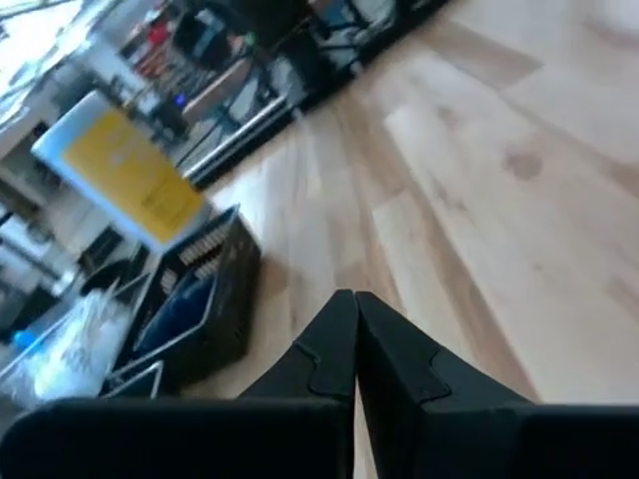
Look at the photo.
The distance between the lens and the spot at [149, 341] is 34.6 cm.
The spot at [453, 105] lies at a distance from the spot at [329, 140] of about 17.2 cm.
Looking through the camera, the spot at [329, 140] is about 52.7 cm away.
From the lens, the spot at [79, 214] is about 503.8 cm away.
